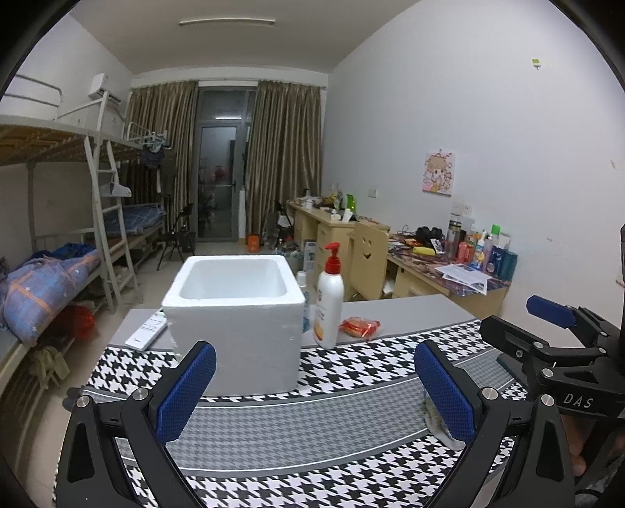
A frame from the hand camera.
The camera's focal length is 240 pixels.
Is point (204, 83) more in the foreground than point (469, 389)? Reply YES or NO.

NO.

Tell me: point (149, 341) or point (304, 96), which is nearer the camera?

point (149, 341)

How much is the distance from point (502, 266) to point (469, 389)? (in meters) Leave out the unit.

1.298

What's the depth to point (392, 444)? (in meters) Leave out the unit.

0.251

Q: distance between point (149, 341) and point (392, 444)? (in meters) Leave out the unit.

0.445

